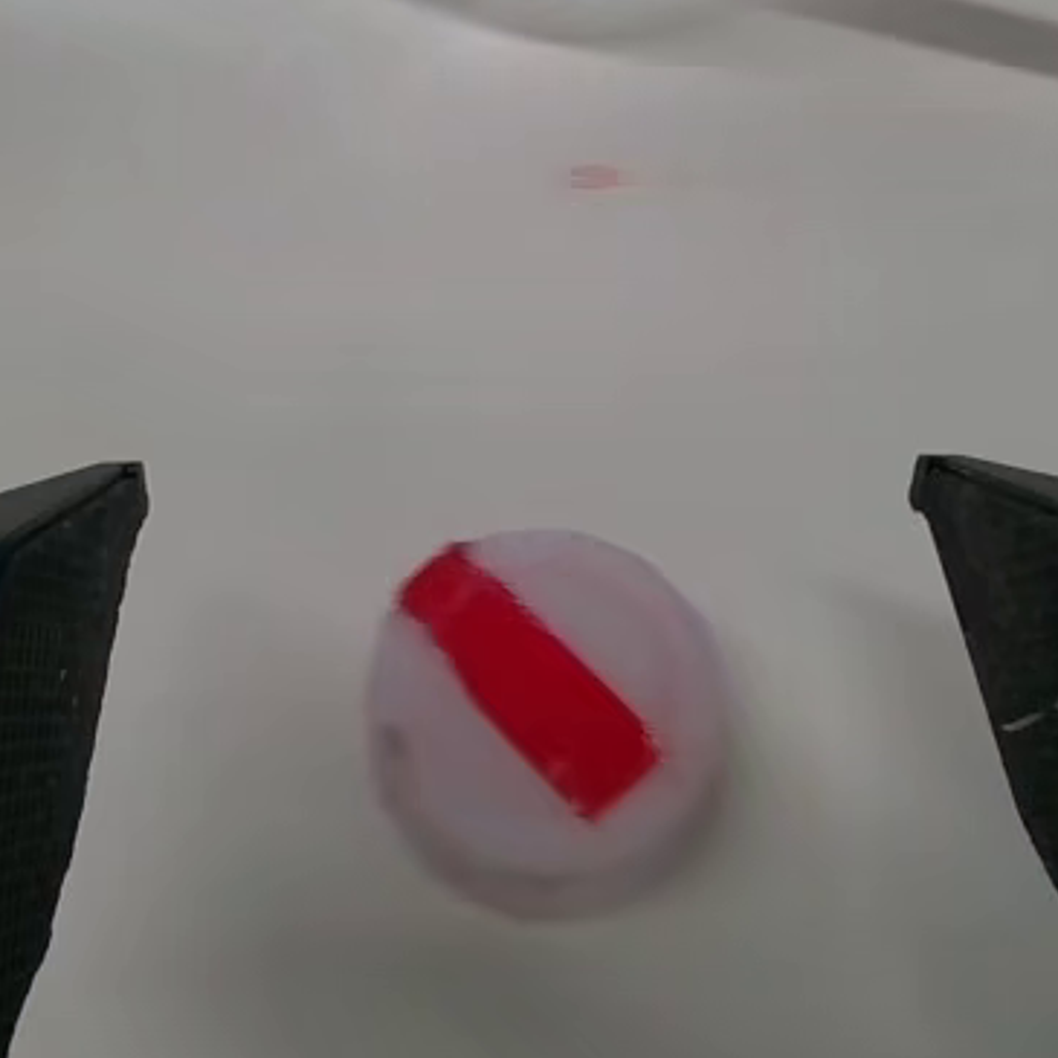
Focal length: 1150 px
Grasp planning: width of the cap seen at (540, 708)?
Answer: Close to 3.7cm.
